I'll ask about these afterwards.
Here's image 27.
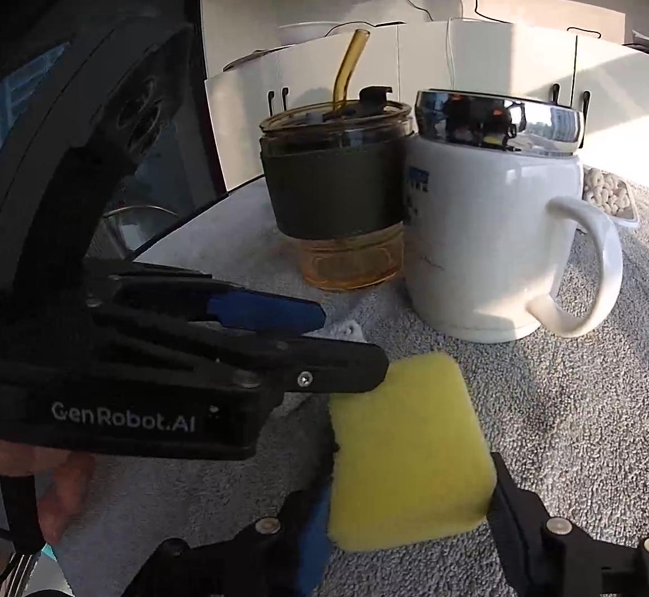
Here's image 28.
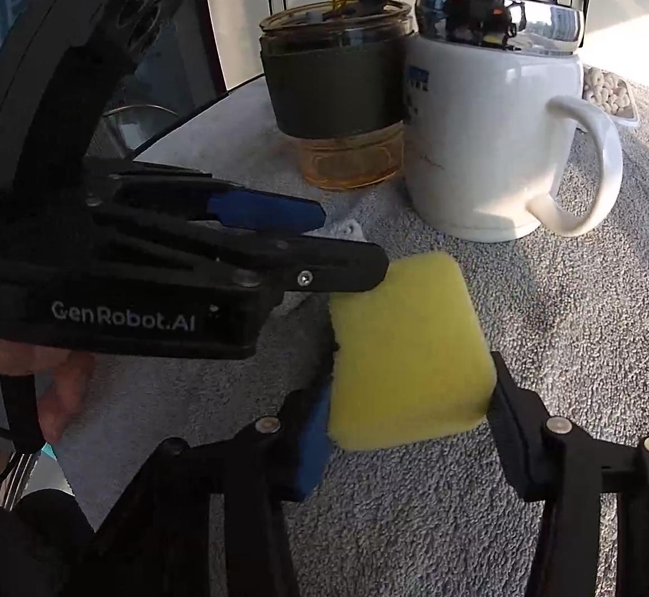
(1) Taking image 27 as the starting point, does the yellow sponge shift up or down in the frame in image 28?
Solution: up
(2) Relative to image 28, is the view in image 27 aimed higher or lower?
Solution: higher
